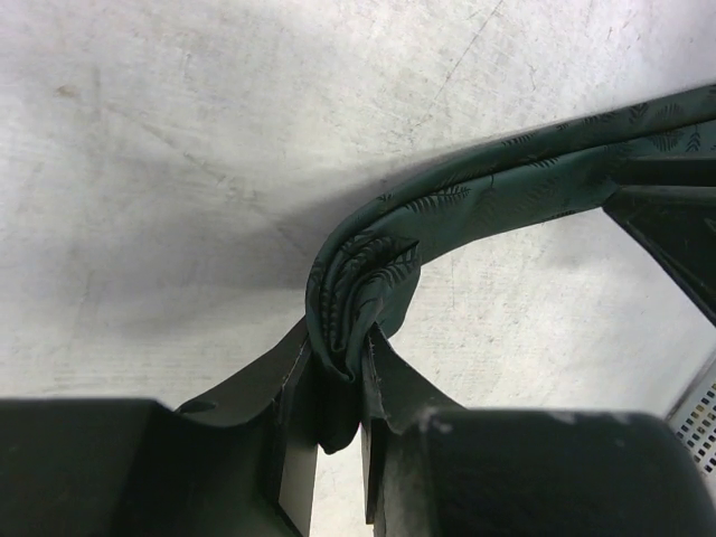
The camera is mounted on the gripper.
Say which is nearer to the lens: the spot at pixel x=413, y=354 or the spot at pixel x=361, y=280.
Answer: spot at pixel x=361, y=280
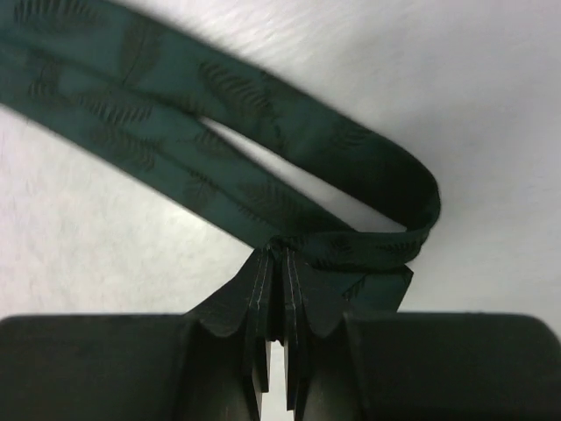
Say which is nearer to the lens: the spot at pixel x=316, y=314 or the spot at pixel x=280, y=102.
Answer: spot at pixel x=316, y=314
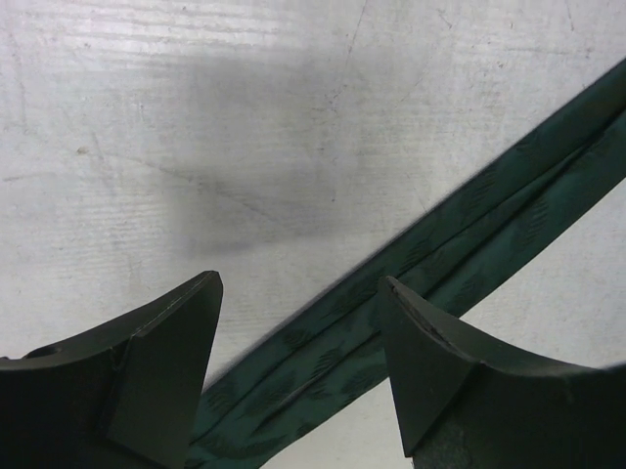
Say which is nearer to the lens: the spot at pixel x=31, y=204 or the spot at pixel x=299, y=308.
Answer: spot at pixel x=31, y=204
